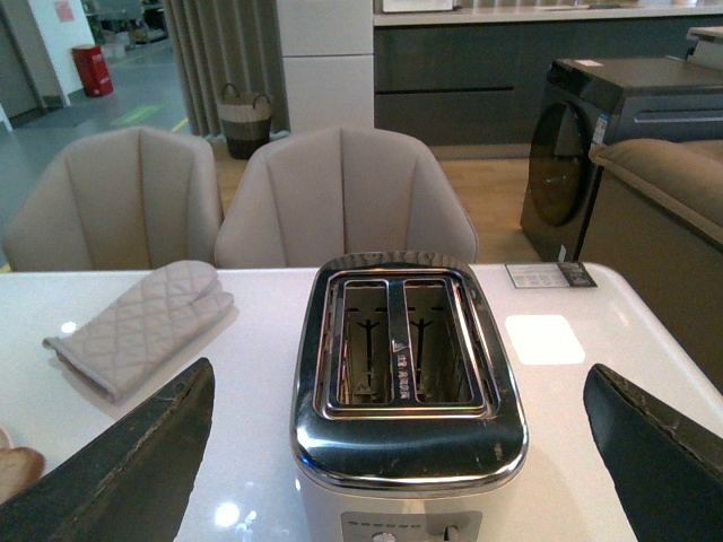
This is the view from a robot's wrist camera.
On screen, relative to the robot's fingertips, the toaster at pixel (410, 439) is lower.
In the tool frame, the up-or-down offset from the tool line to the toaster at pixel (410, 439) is 6.0 inches down.
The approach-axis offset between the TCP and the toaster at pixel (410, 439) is 4.3 inches.
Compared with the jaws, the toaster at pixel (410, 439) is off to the right.
